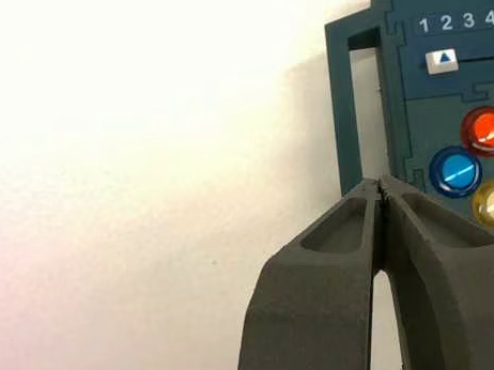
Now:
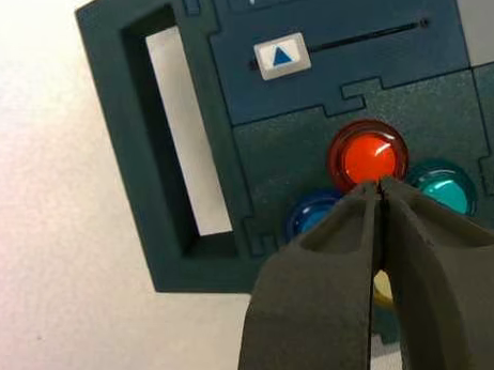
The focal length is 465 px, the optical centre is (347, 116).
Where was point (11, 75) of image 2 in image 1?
[238, 76]
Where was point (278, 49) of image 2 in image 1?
[444, 53]
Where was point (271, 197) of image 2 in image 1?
[423, 146]
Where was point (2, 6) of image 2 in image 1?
[242, 34]
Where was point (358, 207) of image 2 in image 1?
on the gripper
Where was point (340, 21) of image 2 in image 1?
[476, 47]
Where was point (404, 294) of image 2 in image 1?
on the gripper
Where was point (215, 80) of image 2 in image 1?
[399, 72]
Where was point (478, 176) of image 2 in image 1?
out of view
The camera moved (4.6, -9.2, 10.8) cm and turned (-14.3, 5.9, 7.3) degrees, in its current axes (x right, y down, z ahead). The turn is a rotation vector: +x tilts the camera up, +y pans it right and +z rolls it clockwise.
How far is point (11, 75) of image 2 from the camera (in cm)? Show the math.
Same point in image 1: (238, 76)
Lens distortion: small
With the camera's turn undone = (238, 76) rotated by (14.3, -5.9, -7.3) degrees = (166, -30)
Shift in x = 166 - 11 = 155 px
Pixels from centre = 166 - 347 = -181 px
Depth = (focal length * move right - pixels from centre * move ahead) / shift = (465 * 4.6 - (-181) * 10.8) / 155 = (2139 - (-1954.8)) / 155 = 4093.8 / 155 = 26.4 cm
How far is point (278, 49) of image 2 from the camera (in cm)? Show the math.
Same point in image 1: (444, 53)
Lens distortion: small
With the camera's turn undone = (444, 53) rotated by (14.3, -5.9, -7.3) degrees = (383, -80)
Shift in y = -80 - 49 = -129 px
Pixels from centre = -80 - 116 = -196 px
Depth = (focal length * move down - pixels from centre * move ahead) / shift = (465 * (-9.2) - (-196) * 10.8) / (-129) = (-4278 - (-2116.8)) / (-129) = -2161.2 / (-129) = 16.8 cm
